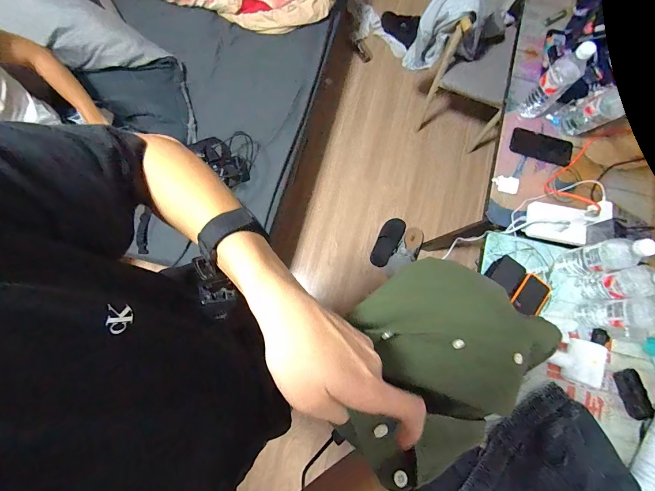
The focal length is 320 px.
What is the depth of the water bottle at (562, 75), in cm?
80.9
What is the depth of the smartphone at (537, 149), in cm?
89.3
